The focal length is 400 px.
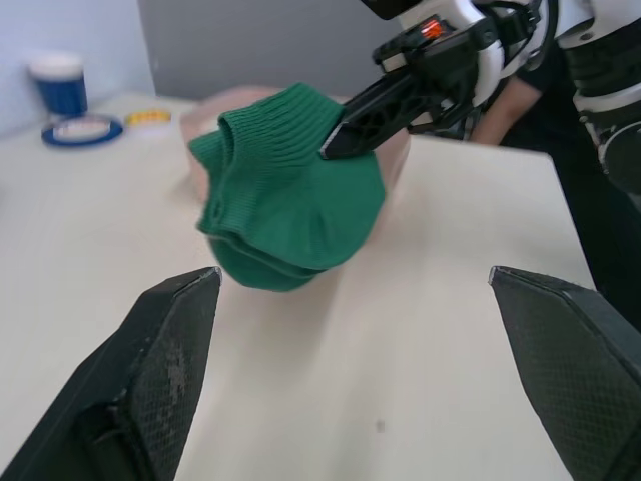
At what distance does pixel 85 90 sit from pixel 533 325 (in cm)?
77.4

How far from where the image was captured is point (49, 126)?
635mm

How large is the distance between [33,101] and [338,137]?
65.1 cm

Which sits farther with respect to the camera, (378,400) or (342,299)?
(342,299)

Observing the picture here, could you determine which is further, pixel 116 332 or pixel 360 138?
pixel 360 138

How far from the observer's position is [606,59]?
0.856 feet

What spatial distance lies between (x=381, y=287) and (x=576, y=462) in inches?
10.81

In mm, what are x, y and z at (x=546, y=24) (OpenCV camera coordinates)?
(144, -135, 249)

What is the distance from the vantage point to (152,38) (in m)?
0.815

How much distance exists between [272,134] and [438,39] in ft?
0.350

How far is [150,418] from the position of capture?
0.061 m

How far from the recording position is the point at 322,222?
213 mm

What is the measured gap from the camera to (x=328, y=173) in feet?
0.712

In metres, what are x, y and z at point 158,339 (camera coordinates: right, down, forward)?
(-0.026, 0.016, 0.064)

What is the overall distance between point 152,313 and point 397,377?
0.230 metres

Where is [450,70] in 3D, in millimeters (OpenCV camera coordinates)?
(72, -92, 216)

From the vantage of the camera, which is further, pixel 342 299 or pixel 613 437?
pixel 342 299

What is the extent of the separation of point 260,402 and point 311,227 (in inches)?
4.74

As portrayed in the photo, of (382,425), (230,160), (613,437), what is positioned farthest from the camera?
(382,425)

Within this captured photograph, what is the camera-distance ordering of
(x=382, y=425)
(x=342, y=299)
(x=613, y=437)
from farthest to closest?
(x=342, y=299) > (x=382, y=425) > (x=613, y=437)

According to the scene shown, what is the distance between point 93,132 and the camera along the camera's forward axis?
2.053ft

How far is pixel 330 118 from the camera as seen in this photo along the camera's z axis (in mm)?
215

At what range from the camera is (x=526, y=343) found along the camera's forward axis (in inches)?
3.36
